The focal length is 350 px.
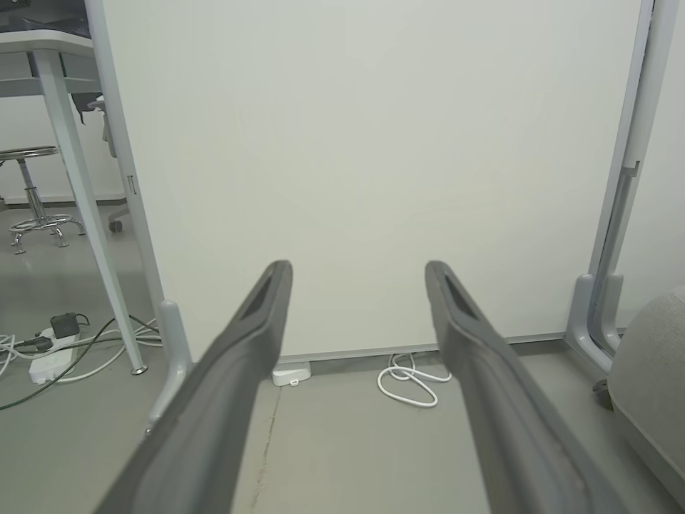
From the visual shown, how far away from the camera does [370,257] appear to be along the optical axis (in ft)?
2.48

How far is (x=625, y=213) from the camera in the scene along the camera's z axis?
72.9cm

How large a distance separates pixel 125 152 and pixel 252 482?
0.65m

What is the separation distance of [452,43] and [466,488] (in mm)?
793

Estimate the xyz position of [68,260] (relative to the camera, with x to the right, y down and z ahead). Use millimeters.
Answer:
(-1355, 15, 1801)

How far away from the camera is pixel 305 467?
66.1cm

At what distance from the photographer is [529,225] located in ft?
2.42

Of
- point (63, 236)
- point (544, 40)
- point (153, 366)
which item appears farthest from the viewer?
point (63, 236)

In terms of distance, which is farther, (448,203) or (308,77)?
(448,203)

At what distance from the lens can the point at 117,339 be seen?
3.602ft

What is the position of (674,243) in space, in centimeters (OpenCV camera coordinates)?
(80.0, -3.1, 76.1)

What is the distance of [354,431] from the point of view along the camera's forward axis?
729 millimetres

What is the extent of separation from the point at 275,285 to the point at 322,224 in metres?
0.64

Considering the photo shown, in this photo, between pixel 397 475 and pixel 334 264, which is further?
pixel 334 264

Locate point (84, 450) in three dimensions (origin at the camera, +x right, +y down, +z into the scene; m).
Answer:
(-0.521, 0.391, 0.733)

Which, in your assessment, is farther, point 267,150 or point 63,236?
point 63,236

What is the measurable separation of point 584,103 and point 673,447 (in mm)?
614

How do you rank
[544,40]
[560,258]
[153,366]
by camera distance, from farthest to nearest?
[153,366] > [560,258] > [544,40]

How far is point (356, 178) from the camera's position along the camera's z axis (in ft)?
2.27

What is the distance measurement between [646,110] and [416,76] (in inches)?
19.38

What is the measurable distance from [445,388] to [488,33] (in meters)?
0.75

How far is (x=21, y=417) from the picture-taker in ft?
2.68

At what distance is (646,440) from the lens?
0.52 m
